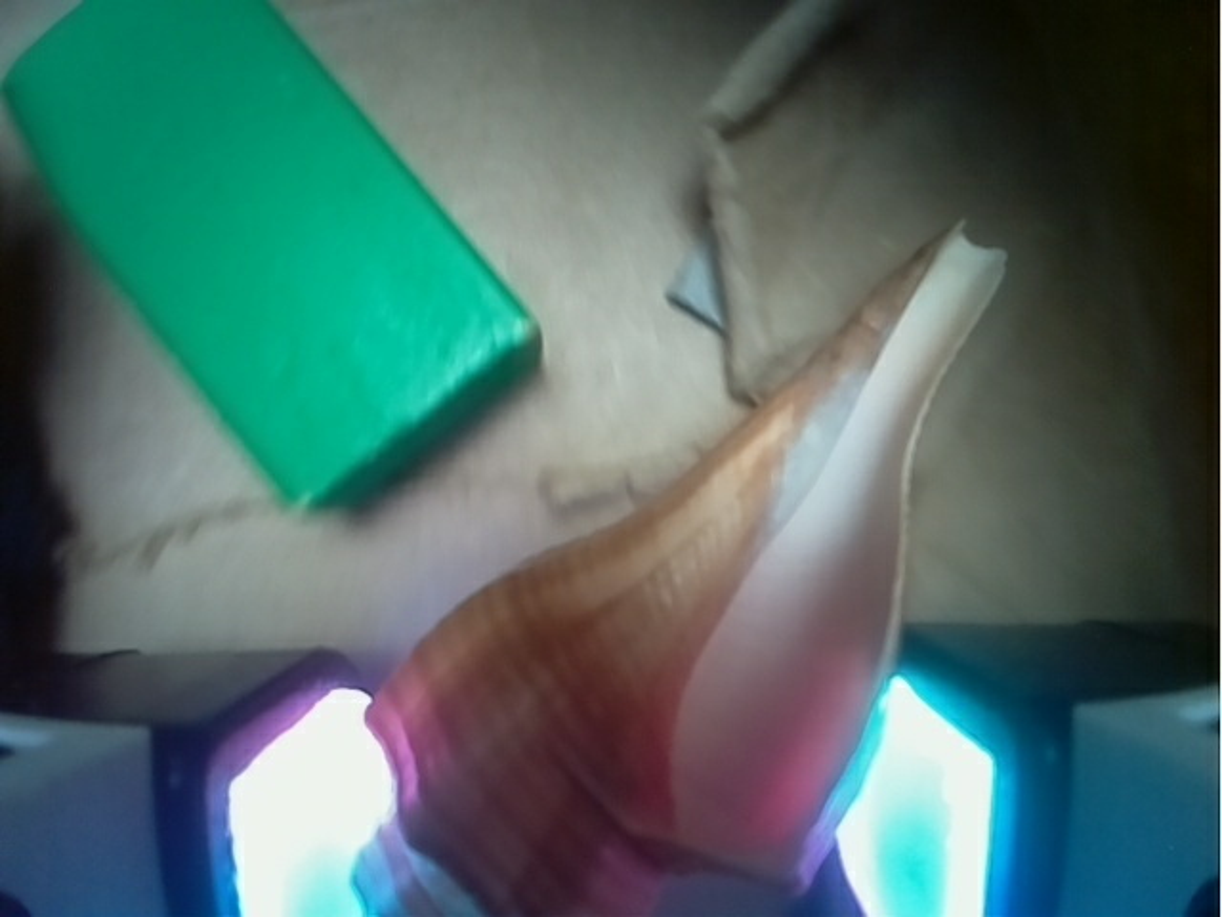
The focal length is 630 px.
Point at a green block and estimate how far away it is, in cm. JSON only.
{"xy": [277, 247], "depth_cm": 5.9}
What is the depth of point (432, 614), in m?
0.070
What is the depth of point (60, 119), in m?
0.058
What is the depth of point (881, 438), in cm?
6.8
